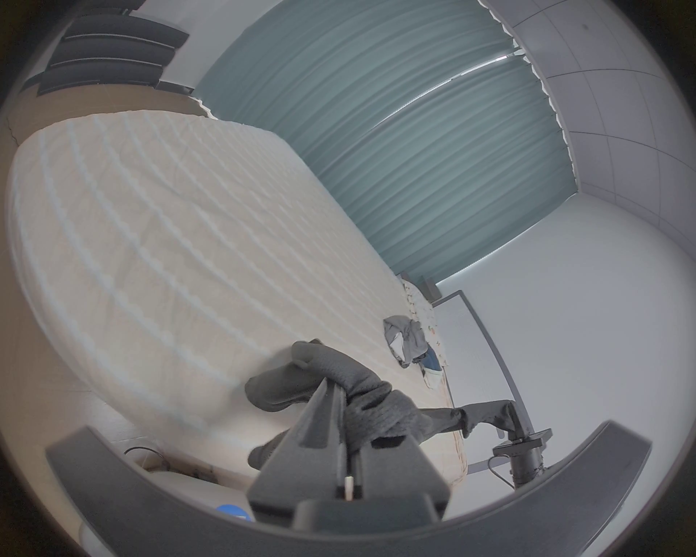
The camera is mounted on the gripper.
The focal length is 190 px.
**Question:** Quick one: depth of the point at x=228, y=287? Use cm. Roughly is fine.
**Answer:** 31 cm.

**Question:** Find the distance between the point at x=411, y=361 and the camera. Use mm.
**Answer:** Roughly 725 mm from the viewpoint.

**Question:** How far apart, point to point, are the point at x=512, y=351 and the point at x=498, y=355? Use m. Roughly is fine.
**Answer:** 0.10 m or so.

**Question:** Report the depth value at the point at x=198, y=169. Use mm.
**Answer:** Estimated at 357 mm.

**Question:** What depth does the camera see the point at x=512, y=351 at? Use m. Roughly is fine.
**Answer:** Depth: 0.98 m.

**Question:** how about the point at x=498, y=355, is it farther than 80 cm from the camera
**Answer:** Yes

